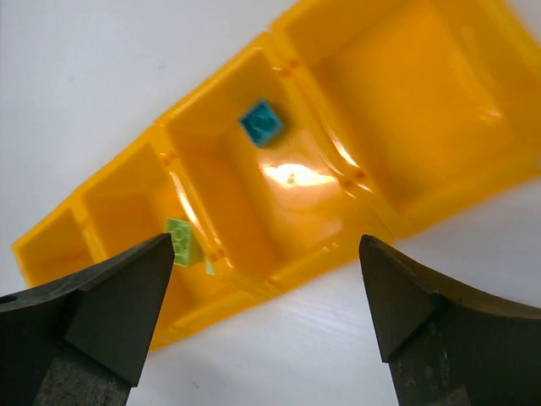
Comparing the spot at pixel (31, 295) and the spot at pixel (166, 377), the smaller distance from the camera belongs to the spot at pixel (31, 295).
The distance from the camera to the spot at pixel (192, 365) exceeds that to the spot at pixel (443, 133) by 11.9 centimeters.
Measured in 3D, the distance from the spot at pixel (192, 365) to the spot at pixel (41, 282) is 19.1 centimeters.
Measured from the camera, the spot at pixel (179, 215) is 36.3 centimeters away.
